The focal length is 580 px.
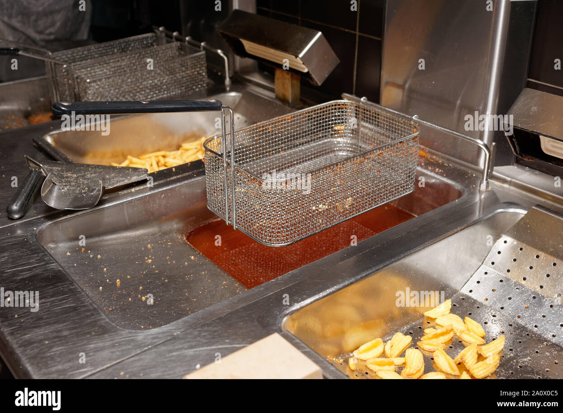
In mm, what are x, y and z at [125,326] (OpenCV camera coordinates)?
(-290, 225, 1081)

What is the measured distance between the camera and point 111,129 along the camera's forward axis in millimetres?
1751

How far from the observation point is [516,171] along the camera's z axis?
1382 millimetres

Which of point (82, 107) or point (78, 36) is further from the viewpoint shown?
point (78, 36)

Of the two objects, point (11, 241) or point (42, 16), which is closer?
point (11, 241)

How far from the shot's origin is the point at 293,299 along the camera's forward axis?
3.30ft

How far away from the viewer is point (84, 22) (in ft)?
7.45

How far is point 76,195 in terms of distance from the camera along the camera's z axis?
130cm

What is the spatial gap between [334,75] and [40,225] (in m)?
1.01

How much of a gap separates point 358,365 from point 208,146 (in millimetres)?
532

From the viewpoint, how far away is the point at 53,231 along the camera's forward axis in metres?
1.28

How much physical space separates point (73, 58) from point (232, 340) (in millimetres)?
1453

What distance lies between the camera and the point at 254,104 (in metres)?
1.94

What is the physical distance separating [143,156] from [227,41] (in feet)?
1.52

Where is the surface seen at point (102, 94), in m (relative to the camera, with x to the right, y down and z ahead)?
(-0.55, -0.34, 1.77)

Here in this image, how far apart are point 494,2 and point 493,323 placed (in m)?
0.68

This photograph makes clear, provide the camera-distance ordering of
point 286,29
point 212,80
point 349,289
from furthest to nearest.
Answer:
1. point 212,80
2. point 286,29
3. point 349,289

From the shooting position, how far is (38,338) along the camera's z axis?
939 mm

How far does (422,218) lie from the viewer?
1240 mm

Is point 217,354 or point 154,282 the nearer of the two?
point 217,354

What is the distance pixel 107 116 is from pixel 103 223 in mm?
515

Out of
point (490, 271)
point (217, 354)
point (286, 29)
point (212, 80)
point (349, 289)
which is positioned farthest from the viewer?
point (212, 80)

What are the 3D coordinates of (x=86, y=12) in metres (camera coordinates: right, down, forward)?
(-0.76, -0.76, 2.26)
